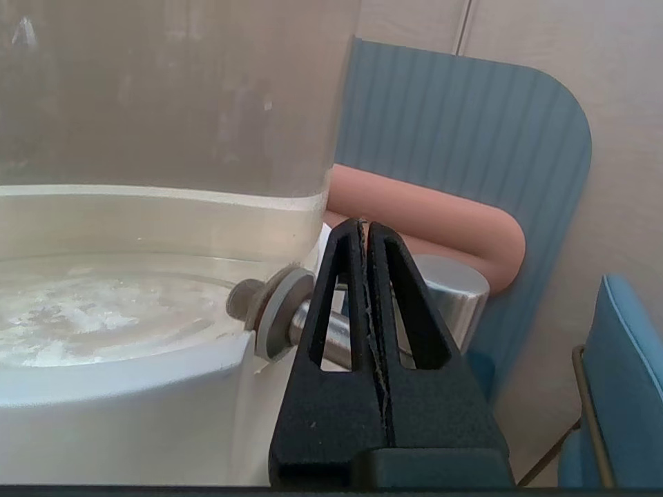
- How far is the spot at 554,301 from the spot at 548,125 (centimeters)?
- Looks like 38.4 cm.
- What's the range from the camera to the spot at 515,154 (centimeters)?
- I'd estimate 91.4 cm.
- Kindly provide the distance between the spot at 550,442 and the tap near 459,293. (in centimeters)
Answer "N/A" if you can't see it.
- About 123.0 cm, straight-line.
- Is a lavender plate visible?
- Nope
